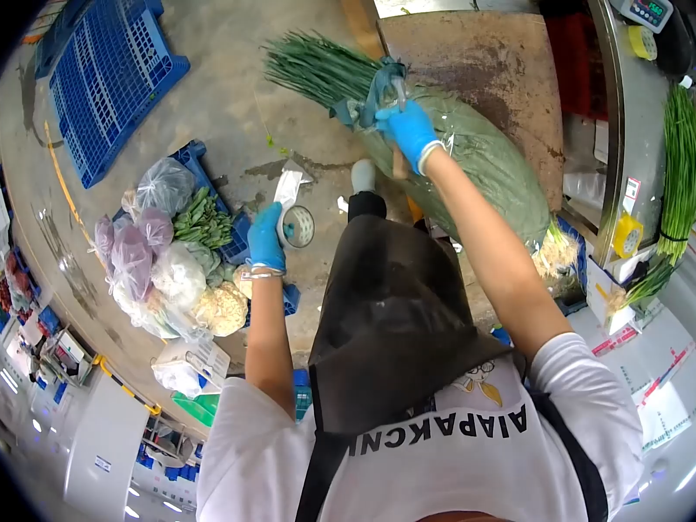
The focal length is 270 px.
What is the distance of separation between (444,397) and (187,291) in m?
1.151

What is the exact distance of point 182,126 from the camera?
108.2 cm

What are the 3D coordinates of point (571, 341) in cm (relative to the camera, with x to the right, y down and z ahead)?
(23.1, 8.6, 19.7)

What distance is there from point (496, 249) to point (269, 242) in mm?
352

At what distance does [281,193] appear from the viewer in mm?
486

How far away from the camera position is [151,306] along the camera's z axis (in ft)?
2.945

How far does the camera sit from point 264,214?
1.565 feet

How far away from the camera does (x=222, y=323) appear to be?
1350mm

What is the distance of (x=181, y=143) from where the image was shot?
44.04 inches

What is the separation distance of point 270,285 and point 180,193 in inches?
33.56

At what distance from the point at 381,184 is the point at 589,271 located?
1.214m

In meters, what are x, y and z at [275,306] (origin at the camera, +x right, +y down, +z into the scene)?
(-0.121, 0.076, 0.434)

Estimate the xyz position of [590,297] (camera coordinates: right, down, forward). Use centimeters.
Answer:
(138.1, 21.6, 105.4)

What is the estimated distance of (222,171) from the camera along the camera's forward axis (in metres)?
1.195

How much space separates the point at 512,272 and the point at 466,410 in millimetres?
180

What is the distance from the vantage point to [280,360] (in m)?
0.406

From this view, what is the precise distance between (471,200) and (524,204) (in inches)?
9.83

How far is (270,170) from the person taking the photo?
1200 mm
